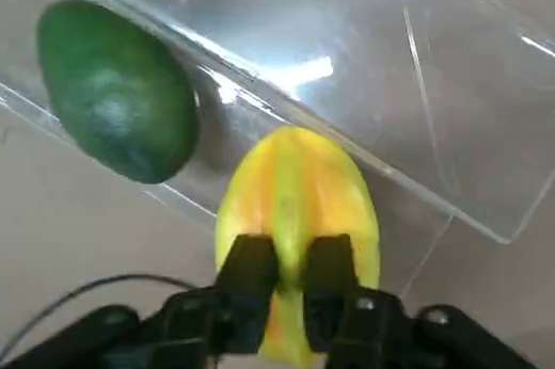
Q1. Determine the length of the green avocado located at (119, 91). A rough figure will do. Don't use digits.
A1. Eight centimetres

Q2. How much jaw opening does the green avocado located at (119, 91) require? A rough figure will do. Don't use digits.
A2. Six centimetres

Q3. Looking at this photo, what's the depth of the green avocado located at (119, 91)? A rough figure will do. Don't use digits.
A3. Seventeen centimetres

